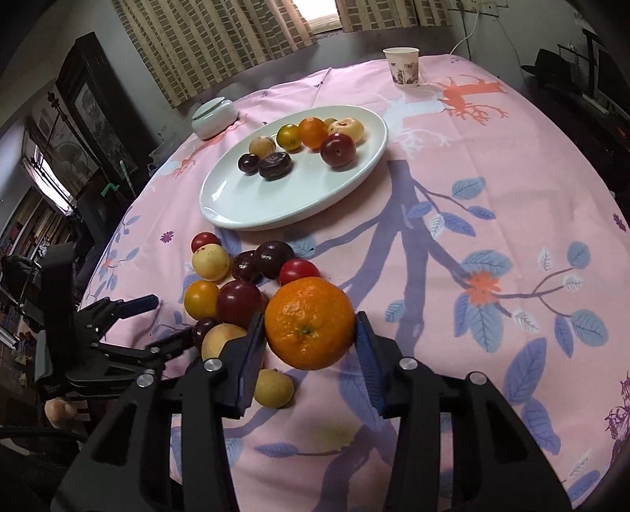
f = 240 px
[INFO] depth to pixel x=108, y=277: 35.2 cm.
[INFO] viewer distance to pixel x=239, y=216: 27.8 cm.
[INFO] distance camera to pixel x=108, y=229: 152.0 cm.
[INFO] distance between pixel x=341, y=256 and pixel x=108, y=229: 222.2 cm.
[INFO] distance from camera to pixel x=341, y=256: 20.4 cm.
